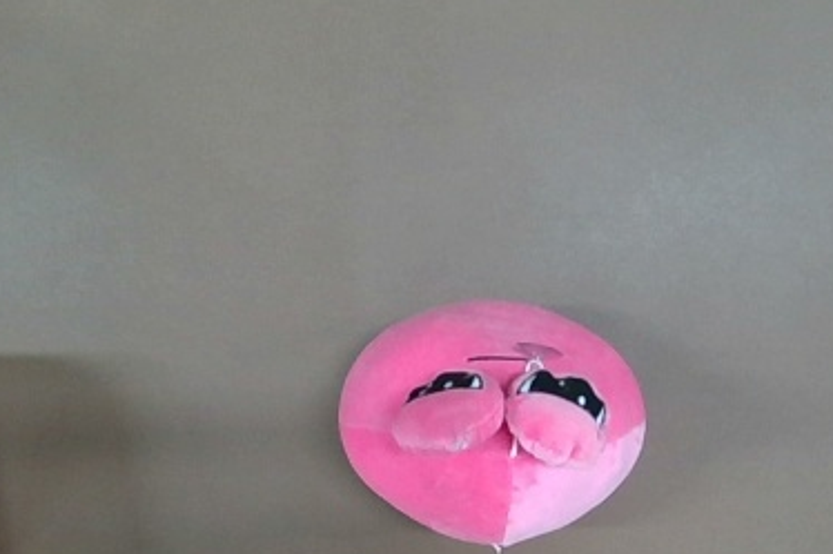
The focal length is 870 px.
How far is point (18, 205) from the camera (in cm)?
60.8
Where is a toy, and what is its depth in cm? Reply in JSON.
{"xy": [491, 414], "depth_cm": 43.3}
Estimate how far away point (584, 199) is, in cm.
59.9
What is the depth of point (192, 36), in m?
0.590
